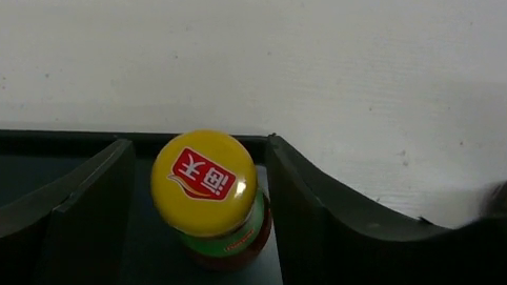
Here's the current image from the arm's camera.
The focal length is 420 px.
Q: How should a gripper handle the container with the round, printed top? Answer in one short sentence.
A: Grip it firmly but gently around its sides and keep it upright.
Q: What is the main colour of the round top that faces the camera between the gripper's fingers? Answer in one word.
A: Yellow
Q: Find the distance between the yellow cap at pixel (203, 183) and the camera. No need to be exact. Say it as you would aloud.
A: Twelve centimetres
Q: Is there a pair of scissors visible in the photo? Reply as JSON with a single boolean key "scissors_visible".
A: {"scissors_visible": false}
